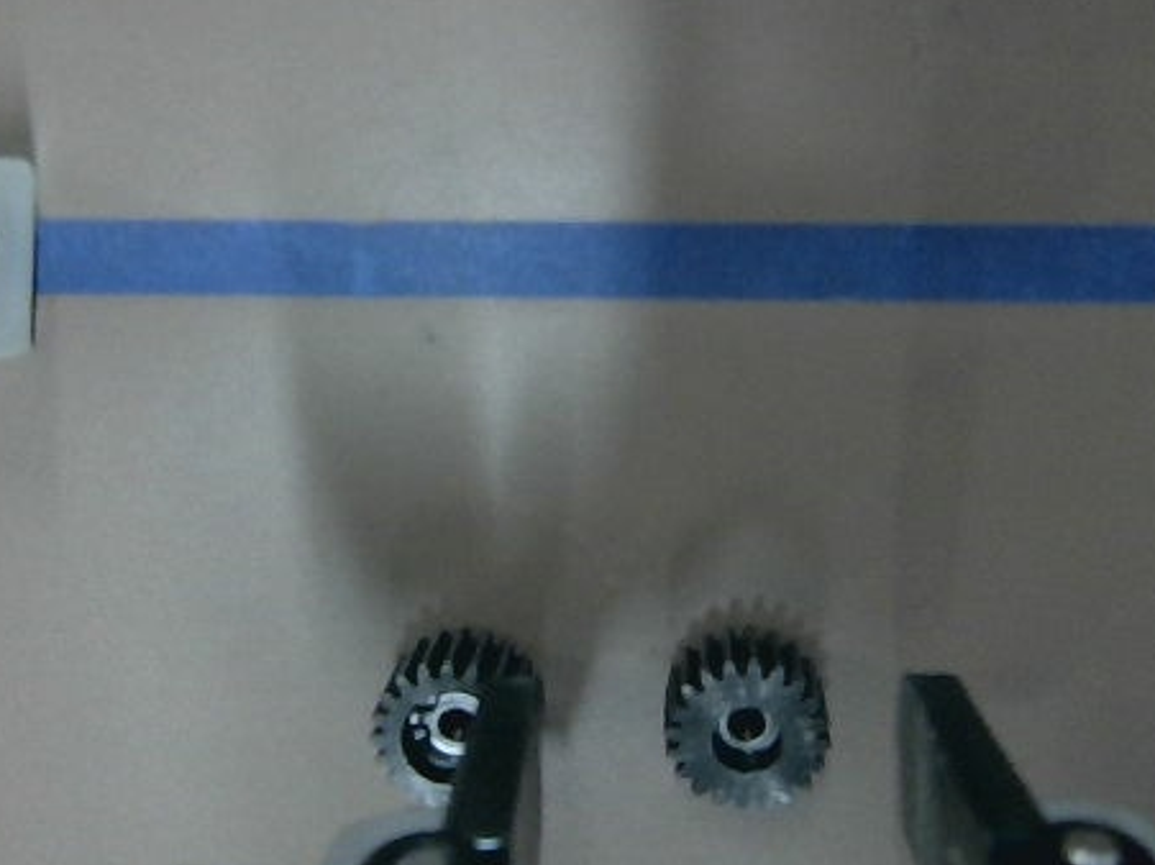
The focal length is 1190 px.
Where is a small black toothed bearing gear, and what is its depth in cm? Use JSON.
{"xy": [749, 722], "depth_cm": 15.8}
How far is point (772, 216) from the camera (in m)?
0.151
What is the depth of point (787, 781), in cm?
15.6
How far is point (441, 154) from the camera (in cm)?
15.1
